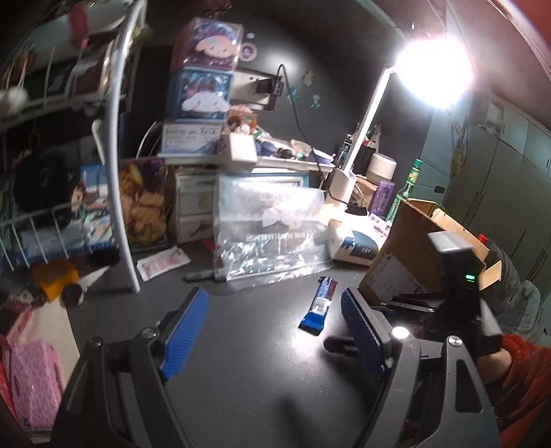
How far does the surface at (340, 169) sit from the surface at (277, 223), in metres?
0.278
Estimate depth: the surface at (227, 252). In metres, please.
0.293
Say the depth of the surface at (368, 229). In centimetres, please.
42.4
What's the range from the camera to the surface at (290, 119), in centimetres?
50.5
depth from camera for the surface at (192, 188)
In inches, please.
12.1
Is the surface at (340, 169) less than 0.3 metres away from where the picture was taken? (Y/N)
N
